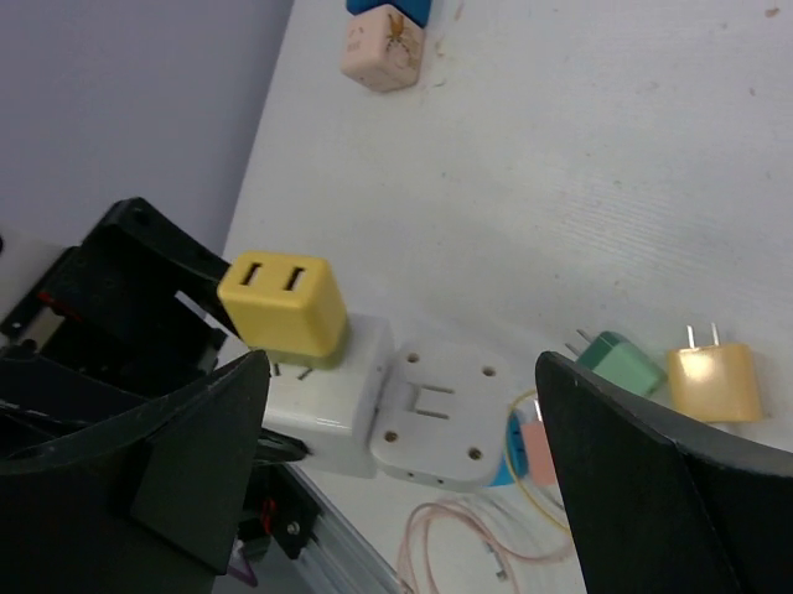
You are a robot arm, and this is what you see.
### Jaw opening for the flat white rounded adapter at (428, 427)?
2.2 inches

